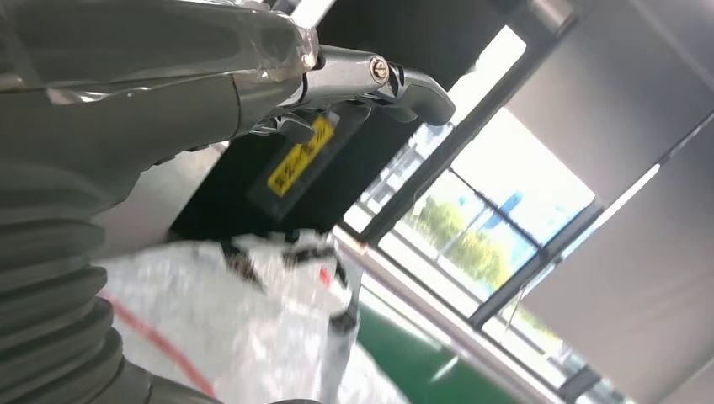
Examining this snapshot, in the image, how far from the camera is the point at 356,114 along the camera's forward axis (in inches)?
13.44

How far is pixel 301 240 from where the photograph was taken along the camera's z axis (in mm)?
383
